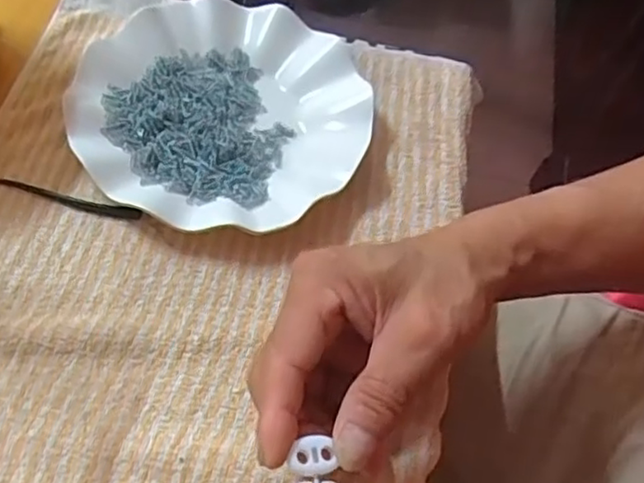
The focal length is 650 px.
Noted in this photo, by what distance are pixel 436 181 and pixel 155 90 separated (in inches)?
7.29

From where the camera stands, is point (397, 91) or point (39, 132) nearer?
point (39, 132)

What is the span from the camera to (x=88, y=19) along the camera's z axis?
449 mm

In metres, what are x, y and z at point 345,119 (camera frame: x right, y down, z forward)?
(0.013, -0.075, 0.405)

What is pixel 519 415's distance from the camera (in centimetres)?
40.9

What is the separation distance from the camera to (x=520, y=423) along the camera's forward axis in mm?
408

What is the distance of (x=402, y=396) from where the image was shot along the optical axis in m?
0.271

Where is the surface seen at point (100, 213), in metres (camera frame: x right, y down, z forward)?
(-0.129, -0.017, 0.365)

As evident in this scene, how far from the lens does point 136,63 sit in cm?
41.3

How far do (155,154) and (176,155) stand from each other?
0.50 inches

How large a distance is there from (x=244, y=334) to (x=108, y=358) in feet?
0.232

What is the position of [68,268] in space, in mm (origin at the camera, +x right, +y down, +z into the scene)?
(-140, 15, 344)

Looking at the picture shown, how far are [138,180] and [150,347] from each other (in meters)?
0.099

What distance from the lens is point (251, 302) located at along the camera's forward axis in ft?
1.153

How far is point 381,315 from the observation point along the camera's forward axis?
0.275 metres

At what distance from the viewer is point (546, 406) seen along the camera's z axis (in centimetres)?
40.8

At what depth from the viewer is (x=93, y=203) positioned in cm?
36.2

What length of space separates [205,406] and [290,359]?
75 mm

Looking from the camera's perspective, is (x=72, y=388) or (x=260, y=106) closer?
(x=72, y=388)

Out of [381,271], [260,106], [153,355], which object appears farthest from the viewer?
[260,106]

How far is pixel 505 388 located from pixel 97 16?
1.209 feet

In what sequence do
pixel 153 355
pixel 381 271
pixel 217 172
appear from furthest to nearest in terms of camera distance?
pixel 217 172 > pixel 153 355 > pixel 381 271
